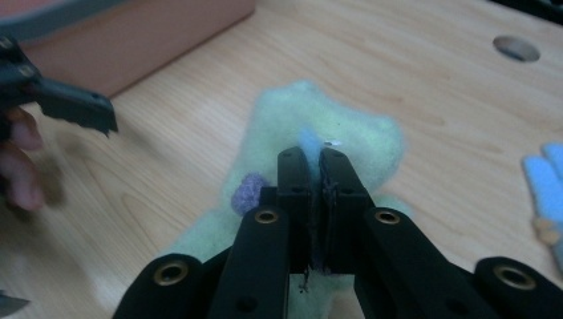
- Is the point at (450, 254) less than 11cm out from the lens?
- No.
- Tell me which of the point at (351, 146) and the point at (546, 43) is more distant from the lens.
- The point at (546, 43).
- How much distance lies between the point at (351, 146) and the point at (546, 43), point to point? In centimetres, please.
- 37.3cm.
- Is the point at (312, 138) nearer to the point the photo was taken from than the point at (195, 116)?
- Yes.
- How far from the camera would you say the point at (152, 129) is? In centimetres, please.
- 24.0cm.
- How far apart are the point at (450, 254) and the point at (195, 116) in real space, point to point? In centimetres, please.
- 22.1cm.
